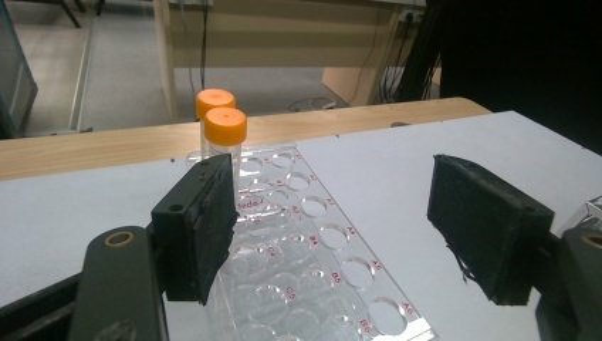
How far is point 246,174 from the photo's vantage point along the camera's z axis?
0.659ft

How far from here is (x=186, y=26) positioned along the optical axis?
1.279 metres

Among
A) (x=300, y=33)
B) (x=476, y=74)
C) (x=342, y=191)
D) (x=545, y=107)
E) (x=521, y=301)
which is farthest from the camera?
(x=300, y=33)

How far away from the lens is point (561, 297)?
6.1 centimetres

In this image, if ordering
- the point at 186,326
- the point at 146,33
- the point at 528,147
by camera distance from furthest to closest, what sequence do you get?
the point at 146,33 → the point at 528,147 → the point at 186,326

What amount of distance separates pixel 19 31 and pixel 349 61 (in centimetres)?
252.7

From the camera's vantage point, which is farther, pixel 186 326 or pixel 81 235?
pixel 81 235

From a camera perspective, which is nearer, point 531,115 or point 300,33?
point 531,115

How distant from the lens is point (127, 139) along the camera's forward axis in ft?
1.173

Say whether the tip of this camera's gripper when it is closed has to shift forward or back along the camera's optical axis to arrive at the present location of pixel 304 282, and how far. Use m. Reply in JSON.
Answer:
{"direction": "forward", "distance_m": 0.035}

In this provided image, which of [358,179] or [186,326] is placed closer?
[186,326]

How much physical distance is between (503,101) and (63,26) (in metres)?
3.271

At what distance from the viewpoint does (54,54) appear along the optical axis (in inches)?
83.26

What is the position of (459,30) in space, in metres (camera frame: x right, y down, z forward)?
(0.678, -0.597, 1.306)

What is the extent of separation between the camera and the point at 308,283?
14.6 cm

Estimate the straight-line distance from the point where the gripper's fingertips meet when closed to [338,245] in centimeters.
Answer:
6.8

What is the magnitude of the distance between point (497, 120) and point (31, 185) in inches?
24.78

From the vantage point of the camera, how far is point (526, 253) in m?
0.070

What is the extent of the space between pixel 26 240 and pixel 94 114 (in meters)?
1.674

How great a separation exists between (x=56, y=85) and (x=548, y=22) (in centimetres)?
234.7

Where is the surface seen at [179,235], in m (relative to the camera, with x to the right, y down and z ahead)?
(-0.026, 0.014, 0.067)

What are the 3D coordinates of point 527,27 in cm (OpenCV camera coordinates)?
(78.3, -49.3, 105.5)

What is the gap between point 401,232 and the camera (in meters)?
0.278

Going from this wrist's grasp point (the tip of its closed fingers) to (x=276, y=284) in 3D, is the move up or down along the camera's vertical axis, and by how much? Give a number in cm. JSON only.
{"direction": "down", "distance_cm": 5.1}

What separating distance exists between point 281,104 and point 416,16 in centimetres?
91.6

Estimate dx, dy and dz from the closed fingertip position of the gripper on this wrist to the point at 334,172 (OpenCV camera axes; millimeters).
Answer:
(27, 0, 224)

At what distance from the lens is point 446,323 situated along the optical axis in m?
0.214
